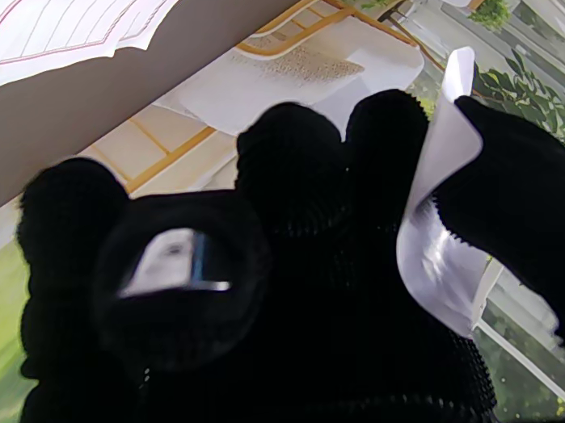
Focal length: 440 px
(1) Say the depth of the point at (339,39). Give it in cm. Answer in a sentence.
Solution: I'd say 63.0 centimeters.
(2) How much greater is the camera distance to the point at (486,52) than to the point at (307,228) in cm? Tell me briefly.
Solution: Looks like 63.7 centimeters.
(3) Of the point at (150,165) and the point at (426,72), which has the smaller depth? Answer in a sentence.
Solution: The point at (150,165) is in front.
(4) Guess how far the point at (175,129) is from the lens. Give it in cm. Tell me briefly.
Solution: About 51.5 centimeters from the camera.
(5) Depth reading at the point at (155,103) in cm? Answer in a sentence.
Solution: The point at (155,103) sits about 52.2 centimeters away.
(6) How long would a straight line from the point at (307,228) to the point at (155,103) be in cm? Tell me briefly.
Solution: Around 48.7 centimeters.
